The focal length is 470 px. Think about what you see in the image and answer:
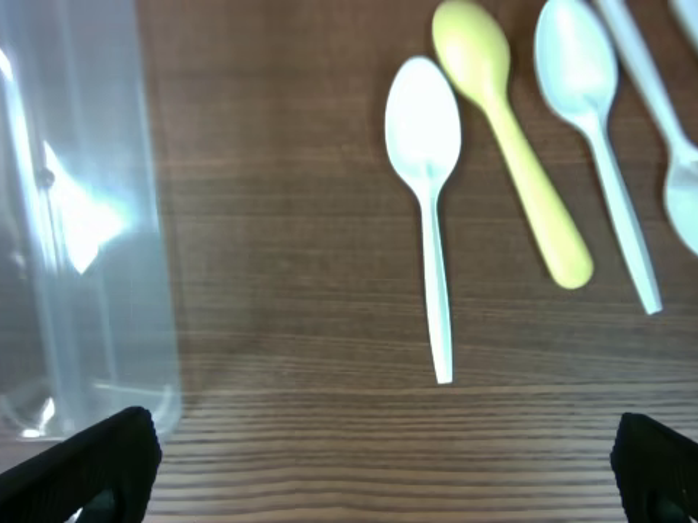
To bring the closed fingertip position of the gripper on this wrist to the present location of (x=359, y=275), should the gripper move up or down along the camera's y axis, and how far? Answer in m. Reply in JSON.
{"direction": "up", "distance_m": 0.027}

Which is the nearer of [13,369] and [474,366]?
[474,366]

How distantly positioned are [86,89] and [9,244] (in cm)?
9.5

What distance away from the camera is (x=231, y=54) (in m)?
0.245

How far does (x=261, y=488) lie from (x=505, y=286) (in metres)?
0.178

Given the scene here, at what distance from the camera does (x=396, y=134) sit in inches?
9.17

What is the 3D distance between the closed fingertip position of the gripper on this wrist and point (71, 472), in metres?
0.053

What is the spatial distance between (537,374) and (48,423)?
27.6 cm

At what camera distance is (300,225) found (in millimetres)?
252

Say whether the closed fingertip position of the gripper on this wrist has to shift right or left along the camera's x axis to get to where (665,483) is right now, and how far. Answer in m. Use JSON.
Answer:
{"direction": "right", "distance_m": 0.046}

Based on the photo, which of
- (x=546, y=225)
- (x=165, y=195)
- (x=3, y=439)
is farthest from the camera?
(x=3, y=439)

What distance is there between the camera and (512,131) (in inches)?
9.14

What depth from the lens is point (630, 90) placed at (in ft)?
0.749

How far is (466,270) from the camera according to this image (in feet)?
0.810

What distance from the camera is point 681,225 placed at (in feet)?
0.756

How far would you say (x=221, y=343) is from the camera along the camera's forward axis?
0.867 feet

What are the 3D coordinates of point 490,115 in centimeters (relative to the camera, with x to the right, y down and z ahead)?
(7.2, -7.4, 23.4)

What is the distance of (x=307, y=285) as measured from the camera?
256 millimetres

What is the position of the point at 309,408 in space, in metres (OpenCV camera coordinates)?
(-0.021, 0.082, 0.264)

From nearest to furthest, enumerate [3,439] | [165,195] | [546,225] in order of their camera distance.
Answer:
[546,225], [165,195], [3,439]

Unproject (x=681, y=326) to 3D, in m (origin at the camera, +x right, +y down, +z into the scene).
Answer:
(0.179, 0.035, 0.239)

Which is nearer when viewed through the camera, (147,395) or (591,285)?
(591,285)

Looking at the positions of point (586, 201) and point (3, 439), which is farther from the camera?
point (3, 439)

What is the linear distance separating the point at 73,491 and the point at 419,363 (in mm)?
199

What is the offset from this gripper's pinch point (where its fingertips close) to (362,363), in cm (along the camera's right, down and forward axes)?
(0.1, 2.1, 16.4)

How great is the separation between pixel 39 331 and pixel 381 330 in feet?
0.622

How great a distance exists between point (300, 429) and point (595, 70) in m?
0.241
